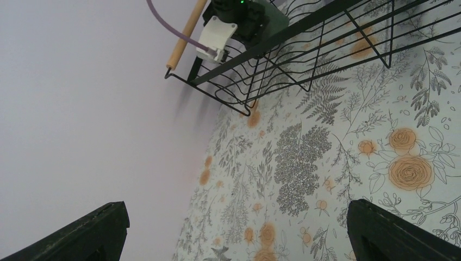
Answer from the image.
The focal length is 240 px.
Any flowered cloth in view? Answer yes or no.
Answer:
Yes
